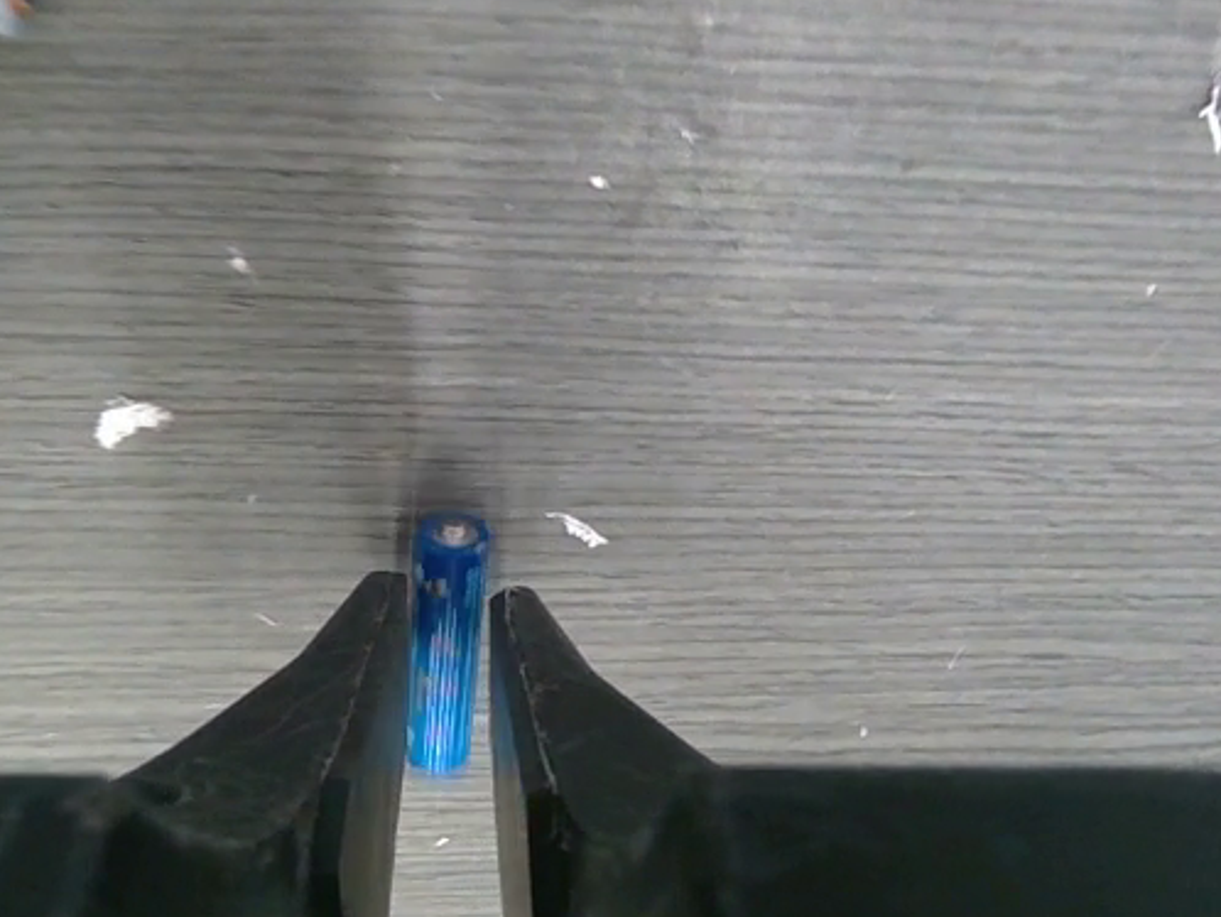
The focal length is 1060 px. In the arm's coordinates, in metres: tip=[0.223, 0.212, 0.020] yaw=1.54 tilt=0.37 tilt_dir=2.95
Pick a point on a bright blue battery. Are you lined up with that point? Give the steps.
Bright blue battery: pixel (447, 560)
Going straight down, the gripper lands at: (445, 603)
Error right in the image ≈ 0.001 m
Error up in the image ≈ 0.007 m
Image right, in the arm's axes = (cos(yaw), sin(yaw)) = (cos(1.54), sin(1.54)) = (0.031, 1.000)
Image up, in the arm's axes = (-sin(yaw), cos(yaw)) = (-1.000, 0.031)
Move = error right * image right + error up * image up = 0.001 * (0.031, 1.000) + 0.007 * (-1.000, 0.031) = (-0.007, 0.001) m
Goal = tip + move = (0.223, 0.212) + (-0.007, 0.001) = (0.216, 0.213) m
Length of the move = sqrt((-0.007)^2 + 0.001^2) = 0.007 m
Lined up (within 0.02 m)? 0.007 < 0.02, so yes
